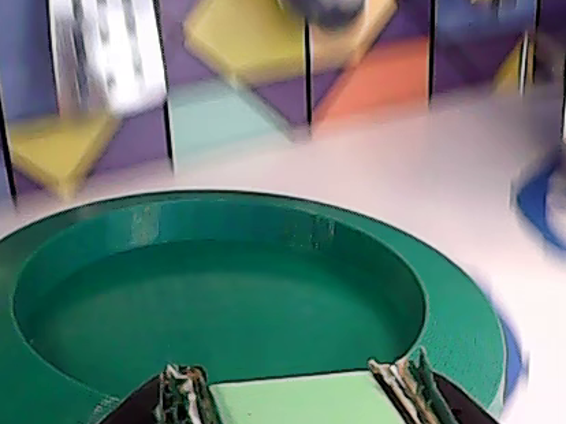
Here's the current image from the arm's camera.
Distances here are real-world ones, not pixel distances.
Going straight from point <402, 101> to point <216, 55> covers 8.0 centimetres.
Going straight from point <22, 12> to point <517, 28> covers 19.1 centimetres.
Going straight from point <367, 30> to point <29, 41> covers 11.8 centimetres.
How much farther point <517, 28> is than point <22, 12> from the camera: 8.0 centimetres.
Point <479, 30> has a depth from the camera of 34.4 centimetres.
Relative to the camera, point <216, 55> sits at a depth of 30.0 centimetres.
The estimated depth of point <367, 30> from the camera is 32.1 centimetres.
